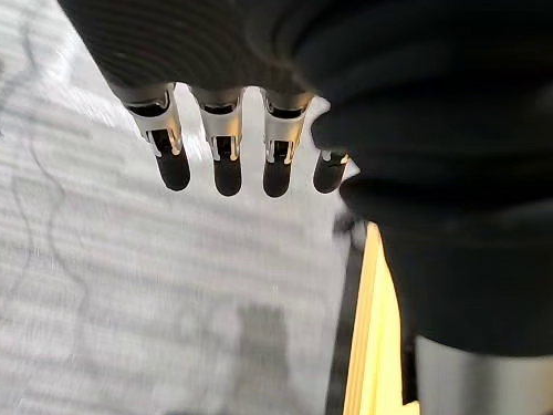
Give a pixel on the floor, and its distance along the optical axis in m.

(31, 298), 0.497 m

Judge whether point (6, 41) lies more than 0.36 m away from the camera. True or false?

True

